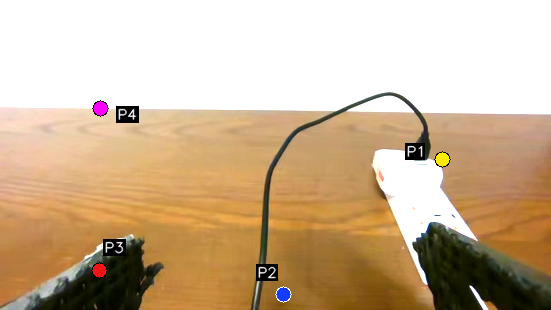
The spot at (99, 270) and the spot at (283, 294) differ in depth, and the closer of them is the spot at (99, 270).
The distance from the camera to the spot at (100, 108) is 65 centimetres.
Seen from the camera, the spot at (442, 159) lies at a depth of 44 centimetres.
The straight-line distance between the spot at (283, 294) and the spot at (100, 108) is 62 centimetres.
